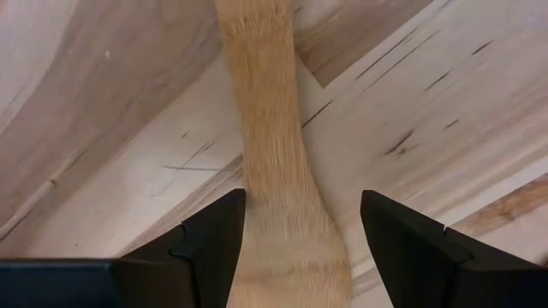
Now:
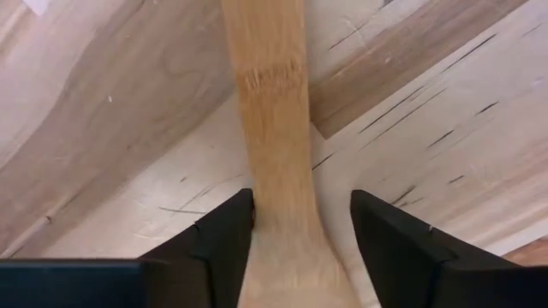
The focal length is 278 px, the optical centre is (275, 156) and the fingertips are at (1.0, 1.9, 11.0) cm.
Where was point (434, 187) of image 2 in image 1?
[431, 133]
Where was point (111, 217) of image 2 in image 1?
[115, 179]
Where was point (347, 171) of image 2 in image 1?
[344, 120]
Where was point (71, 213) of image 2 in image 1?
[75, 176]
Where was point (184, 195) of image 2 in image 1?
[186, 151]
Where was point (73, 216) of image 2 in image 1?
[76, 178]
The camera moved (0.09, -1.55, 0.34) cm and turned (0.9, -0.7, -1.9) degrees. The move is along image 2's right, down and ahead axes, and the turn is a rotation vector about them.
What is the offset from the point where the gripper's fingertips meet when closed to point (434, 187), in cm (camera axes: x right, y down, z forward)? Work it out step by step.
In image 1: (431, 133)
Lens distortion: small
Without the rotation = (431, 133) rotated by (-0.9, 0.7, 1.9) degrees = (436, 143)
Disparity in y = 143 − 187 = -44 px
Pixels from centre = 143 − 156 = -13 px
Depth = (focal length × move down − pixels from centre × move ahead) / disparity = (278 × (-1.55) − (-13) × 0.34) / (-44) = (-430.9 − (-4.42)) / (-44) = -426.48 / (-44) = 9.7 cm
Right of the camera = (x − centre x) × depth / focal length = (434 − 275) × 9.7 / 278 = 5.5 cm
Down from the camera = (y − centre y) × depth / focal length = (187 − 156) × 9.7 / 278 = 1.1 cm
From the fingertips = (right, down, depth) − fingertips = (5.5, 1.1, 9.7) − (1.0, 1.9, 11.0) = (4.5, -0.8, -1.3) cm
Between the fingers? maybe
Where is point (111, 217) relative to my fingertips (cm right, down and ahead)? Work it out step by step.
In image 1: (115, 179)
Lens distortion: small
Without the rotation = (115, 179) rotated by (-0.9, 0.7, 1.9) degrees = (119, 178)
Disparity in y = 178 − 217 = -39 px
Pixels from centre = 178 − 156 = 22 px
Depth = (focal length × move down − pixels from centre × move ahead) / disparity = (278 × (-1.55) − 22 × 0.34) / (-39) = (-430.9 − 7.48) / (-39) = -438.38 / (-39) = 11.2 cm
Right of the camera = (x − centre x) × depth / focal length = (111 − 275) × 11.2 / 278 = -6.6 cm
Down from the camera = (y − centre y) × depth / focal length = (217 − 156) × 11.2 / 278 = 2.5 cm
From the fingertips = (right, down, depth) − fingertips = (-6.6, 2.5, 11.2) − (1.0, 1.9, 11.0) = (-7.6, 0.6, 0.2) cm
Between the fingers? no
